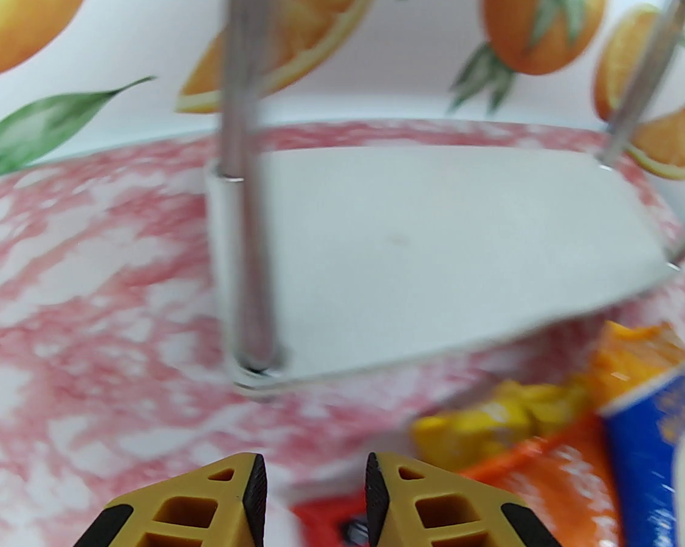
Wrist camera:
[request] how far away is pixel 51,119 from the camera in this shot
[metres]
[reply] I'd estimate 0.366 metres.
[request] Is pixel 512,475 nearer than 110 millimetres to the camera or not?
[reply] no
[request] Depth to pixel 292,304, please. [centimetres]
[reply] Looks like 25.1 centimetres.
